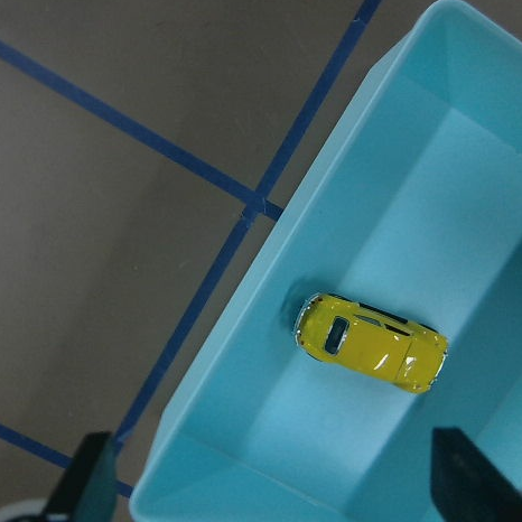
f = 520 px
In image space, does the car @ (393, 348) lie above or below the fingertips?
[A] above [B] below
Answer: A
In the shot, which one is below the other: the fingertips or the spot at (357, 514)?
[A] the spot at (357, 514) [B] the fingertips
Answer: A
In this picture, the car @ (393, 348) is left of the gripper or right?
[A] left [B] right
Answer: B
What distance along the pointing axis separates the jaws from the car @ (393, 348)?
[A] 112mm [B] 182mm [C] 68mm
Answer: B
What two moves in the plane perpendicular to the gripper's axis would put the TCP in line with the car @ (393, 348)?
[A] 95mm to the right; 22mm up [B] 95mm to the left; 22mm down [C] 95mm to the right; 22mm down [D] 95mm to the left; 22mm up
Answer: C
